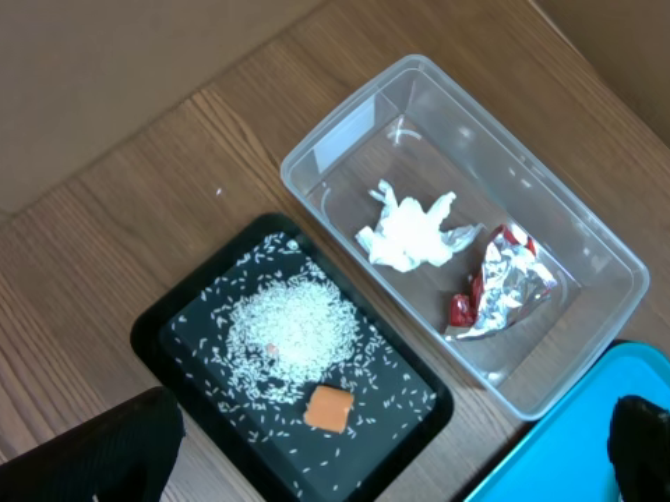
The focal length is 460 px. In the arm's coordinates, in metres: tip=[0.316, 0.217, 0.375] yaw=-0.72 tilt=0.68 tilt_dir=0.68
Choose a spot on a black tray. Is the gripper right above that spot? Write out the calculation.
Black tray: at (177, 328)
Going straight down, the gripper lands at: (344, 360)
Offset right in the image ≈ -0.167 m
Offset up in the image ≈ 0.029 m
Image right, in the arm's axes = (cos(yaw), sin(yaw)) = (cos(-0.72), sin(-0.72)) = (0.752, -0.659)
Image up, in the arm's axes = (-sin(yaw), cos(yaw)) = (0.659, 0.752)
Move = offset right · image right + offset up · image up = -0.167 · (0.752, -0.659) + 0.029 · (0.659, 0.752) = (-0.106, 0.132) m
Target = tip + move = (0.316, 0.217) + (-0.106, 0.132) = (0.210, 0.349) m
Distance to move = √((-0.106)² + 0.132²) = 0.169 m
Lined up (within 0.02 m)? 0.169 ≥ 0.02, so no
